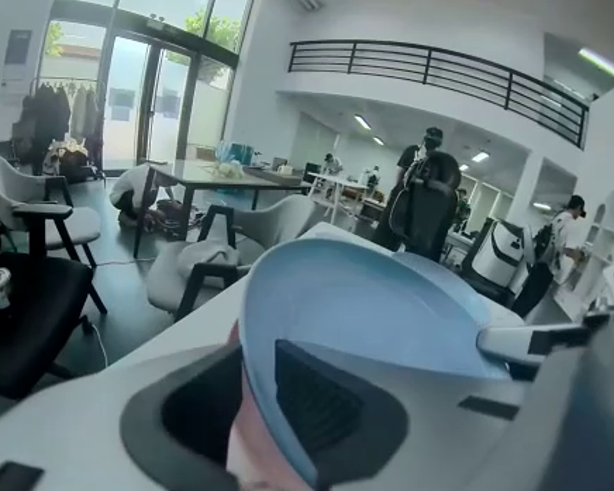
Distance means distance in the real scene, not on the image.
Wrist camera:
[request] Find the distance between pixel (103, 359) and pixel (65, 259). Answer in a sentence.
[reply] Taking depth into account, pixel (103, 359) and pixel (65, 259) are 19.1 in apart.
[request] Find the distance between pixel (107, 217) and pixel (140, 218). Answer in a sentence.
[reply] Taking depth into account, pixel (107, 217) and pixel (140, 218) are 35.4 in apart.
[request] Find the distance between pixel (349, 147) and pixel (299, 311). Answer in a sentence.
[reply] Taking depth into account, pixel (349, 147) and pixel (299, 311) are 299.5 in apart.
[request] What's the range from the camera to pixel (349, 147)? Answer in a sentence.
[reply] From the viewpoint of this photo, pixel (349, 147) is 269.3 in away.
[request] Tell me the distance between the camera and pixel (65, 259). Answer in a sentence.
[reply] The distance between the camera and pixel (65, 259) comes out to 16.7 in.
